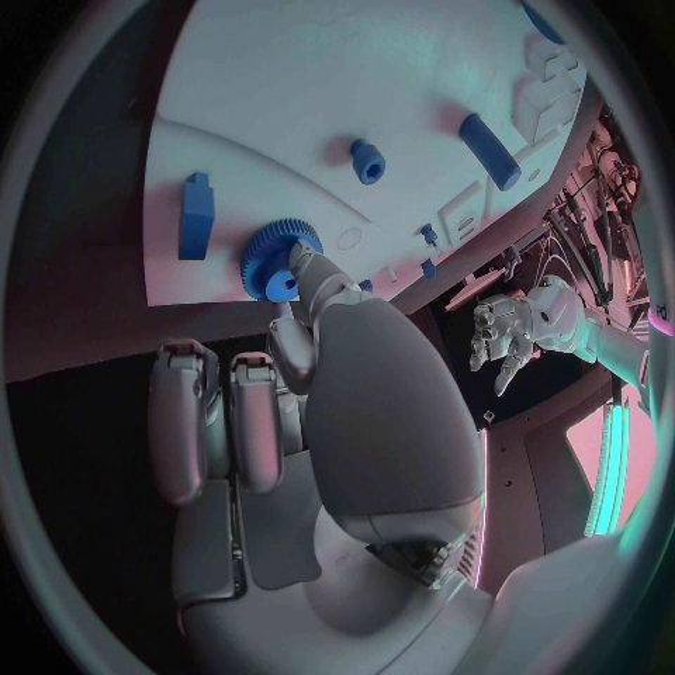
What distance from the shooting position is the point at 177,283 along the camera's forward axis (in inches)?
4.14

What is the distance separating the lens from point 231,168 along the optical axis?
2.53 inches

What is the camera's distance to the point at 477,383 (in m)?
2.258

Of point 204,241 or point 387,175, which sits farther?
point 387,175

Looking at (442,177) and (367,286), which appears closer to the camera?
(442,177)

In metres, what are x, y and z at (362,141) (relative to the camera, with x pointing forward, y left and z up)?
(0.067, -0.014, 0.070)

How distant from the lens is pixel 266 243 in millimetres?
104

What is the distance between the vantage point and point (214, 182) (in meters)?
0.065

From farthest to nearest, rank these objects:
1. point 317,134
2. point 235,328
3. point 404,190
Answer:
point 235,328 → point 404,190 → point 317,134

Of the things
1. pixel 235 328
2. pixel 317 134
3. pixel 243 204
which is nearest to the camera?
pixel 317 134

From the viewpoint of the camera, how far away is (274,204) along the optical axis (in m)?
0.094

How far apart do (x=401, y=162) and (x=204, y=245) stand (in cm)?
10.7

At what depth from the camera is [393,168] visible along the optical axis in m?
0.088

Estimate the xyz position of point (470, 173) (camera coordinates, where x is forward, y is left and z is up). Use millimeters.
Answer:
(119, -125, 118)

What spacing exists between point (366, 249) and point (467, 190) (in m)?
0.119

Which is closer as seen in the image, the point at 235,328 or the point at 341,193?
the point at 341,193

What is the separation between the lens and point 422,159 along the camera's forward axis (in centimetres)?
8.8

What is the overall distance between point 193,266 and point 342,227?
10.9 cm

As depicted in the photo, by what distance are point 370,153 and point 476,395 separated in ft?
10.317

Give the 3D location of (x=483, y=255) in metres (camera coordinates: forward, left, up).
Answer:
(0.396, -0.407, 0.177)

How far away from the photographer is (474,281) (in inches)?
49.07

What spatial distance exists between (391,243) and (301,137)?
149mm

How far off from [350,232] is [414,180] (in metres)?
0.059
